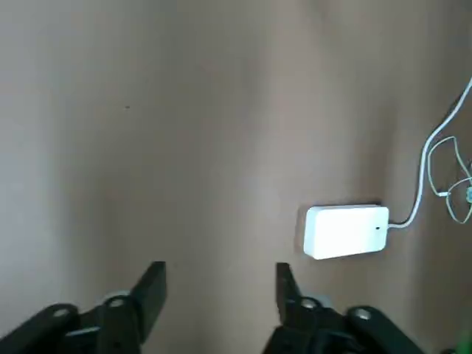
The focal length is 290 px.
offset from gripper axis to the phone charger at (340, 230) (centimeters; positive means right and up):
(18.2, -7.9)
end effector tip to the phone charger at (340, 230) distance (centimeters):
39.3
